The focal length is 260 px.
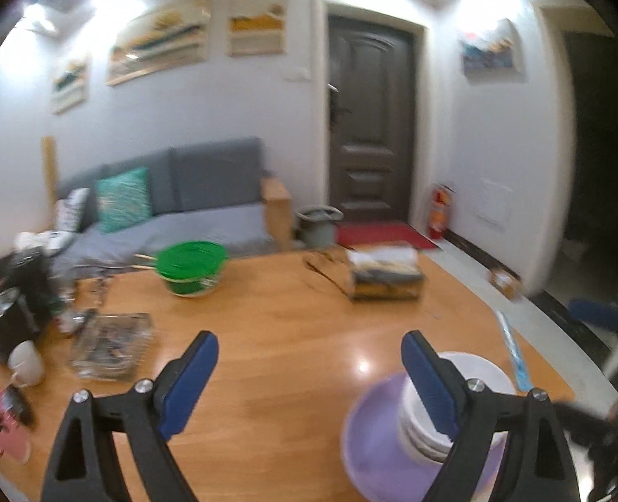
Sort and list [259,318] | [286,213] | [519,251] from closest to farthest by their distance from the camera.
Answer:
[259,318] < [286,213] < [519,251]

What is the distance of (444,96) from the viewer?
1621 millimetres

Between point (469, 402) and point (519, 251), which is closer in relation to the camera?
point (469, 402)

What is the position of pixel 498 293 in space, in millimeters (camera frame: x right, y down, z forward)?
(1188, 248, 1245)

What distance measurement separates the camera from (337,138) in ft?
6.24

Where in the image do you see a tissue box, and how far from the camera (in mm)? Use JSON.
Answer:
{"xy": [388, 277], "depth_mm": 477}

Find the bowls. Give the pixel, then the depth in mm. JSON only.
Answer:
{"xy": [481, 372], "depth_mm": 192}

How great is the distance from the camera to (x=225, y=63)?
4.333ft

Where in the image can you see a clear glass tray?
[113, 347]

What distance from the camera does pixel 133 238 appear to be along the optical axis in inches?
45.99

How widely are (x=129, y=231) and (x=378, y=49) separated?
2356mm

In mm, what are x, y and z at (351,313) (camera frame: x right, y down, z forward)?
(81, 120, 473)

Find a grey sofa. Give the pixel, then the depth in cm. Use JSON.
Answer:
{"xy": [179, 206], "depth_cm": 154.2}

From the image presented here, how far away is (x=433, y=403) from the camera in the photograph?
0.07 m

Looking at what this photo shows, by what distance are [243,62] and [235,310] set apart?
169.3cm

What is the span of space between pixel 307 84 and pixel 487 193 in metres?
1.49

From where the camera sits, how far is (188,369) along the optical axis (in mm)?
81

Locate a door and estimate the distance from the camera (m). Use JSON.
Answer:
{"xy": [369, 136], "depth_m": 1.938}

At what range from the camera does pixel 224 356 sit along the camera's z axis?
1.213 feet

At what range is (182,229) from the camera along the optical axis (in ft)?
4.15

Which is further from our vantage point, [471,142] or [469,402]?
[471,142]

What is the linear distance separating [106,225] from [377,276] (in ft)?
5.56

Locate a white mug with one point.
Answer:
(23,363)
